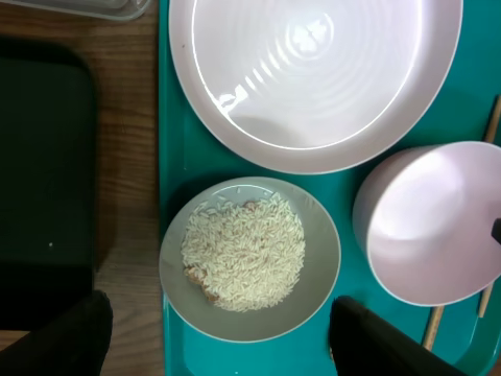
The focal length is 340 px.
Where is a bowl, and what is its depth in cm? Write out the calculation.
Pixel: (264, 324)
Edges: (160, 260), (339, 260)
Size in the image = 339 - 160 = 179 px
Real size: about 12.0 cm
Distance = focal length * real size / size in the image = 340 * 12.0 / 179 = 22.8 cm
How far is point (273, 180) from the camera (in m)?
0.223
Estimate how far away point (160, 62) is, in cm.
21.6
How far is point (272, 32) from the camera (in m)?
0.224
